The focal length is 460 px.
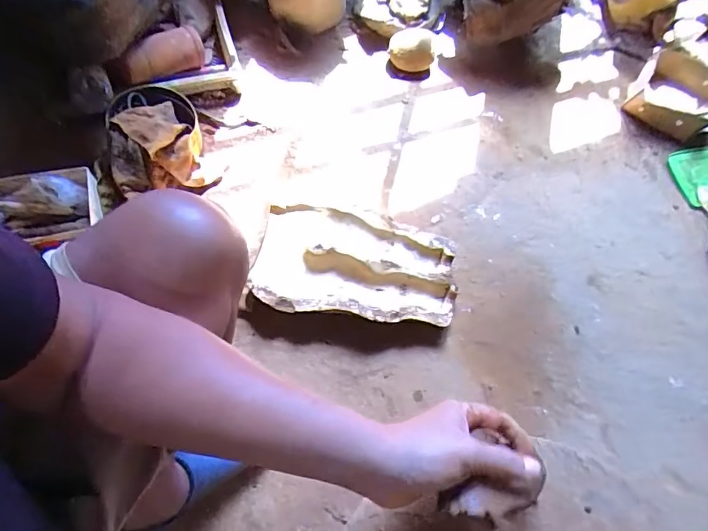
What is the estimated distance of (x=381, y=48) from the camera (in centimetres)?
103.1

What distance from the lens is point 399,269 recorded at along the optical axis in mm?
804

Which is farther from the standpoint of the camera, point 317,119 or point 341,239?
point 317,119

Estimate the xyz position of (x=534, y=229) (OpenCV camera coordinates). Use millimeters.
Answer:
(356, -71, 897)

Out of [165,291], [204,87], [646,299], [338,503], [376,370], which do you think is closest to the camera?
[165,291]

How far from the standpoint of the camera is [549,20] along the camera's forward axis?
1.02 m

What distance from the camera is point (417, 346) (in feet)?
2.61

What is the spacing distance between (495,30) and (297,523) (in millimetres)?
1058

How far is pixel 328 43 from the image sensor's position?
1.04m

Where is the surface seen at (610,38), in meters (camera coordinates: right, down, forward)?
(0.612, -0.542, 1.089)

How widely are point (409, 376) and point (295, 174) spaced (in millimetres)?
462

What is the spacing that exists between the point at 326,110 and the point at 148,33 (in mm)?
373

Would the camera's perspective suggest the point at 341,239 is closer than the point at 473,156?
Yes

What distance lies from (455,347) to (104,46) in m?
0.78

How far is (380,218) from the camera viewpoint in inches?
32.75

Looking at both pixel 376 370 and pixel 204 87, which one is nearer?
pixel 376 370

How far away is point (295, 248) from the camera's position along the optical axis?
82.7cm

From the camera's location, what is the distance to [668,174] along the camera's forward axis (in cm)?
97.2

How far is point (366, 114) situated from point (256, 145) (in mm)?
246

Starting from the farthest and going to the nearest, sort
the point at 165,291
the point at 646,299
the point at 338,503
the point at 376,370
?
the point at 646,299
the point at 376,370
the point at 338,503
the point at 165,291

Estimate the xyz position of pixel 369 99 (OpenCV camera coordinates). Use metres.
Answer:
(0.033, -0.365, 1.003)

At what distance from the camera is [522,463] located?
1.168 ft

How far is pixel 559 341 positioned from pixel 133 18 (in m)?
0.93
